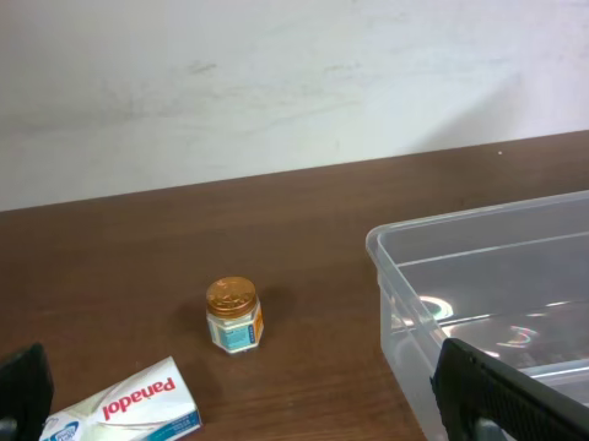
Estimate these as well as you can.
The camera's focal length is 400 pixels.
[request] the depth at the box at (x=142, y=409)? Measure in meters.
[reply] 0.259 meters
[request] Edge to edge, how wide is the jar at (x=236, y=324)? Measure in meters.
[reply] 0.043 meters
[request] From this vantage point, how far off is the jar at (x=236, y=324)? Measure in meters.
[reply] 0.307 meters
